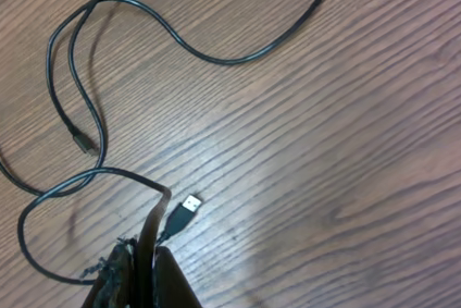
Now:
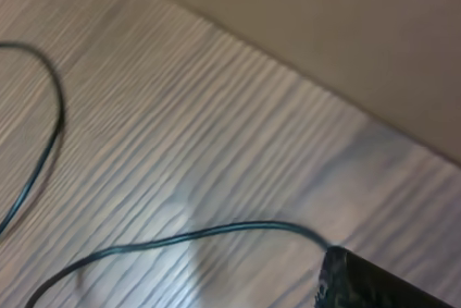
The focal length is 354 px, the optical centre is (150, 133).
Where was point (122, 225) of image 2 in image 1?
[381, 67]
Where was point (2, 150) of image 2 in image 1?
out of view
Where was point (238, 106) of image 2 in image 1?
out of view
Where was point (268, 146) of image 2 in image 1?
out of view
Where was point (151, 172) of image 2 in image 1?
[418, 30]
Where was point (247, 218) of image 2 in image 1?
out of view
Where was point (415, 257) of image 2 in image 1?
out of view
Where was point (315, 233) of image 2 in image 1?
out of view
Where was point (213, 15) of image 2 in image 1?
out of view
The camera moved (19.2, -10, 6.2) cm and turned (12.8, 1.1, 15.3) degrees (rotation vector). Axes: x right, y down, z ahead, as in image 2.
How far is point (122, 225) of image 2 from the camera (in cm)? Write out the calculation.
Same point in image 1: (381, 67)
Lens distortion: small
Without the rotation = (381, 67) rotated by (-12.8, -1.1, -15.3) degrees = (350, 91)
Disparity in x = 350 - 122 = 228 px
Pixels from centre = 350 - 150 = 200 px
Depth = (focal length * move right - pixels from centre * move ahead) / disparity = (354 * 19.2 - 200 * 6.2) / 228 = (6796.8 - 1240) / 228 = 5556.8 / 228 = 24.4 cm
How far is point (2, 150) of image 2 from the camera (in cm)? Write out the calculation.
Same point in image 1: out of view, so can't triangulate
Depth by eye ~ 29.4 cm
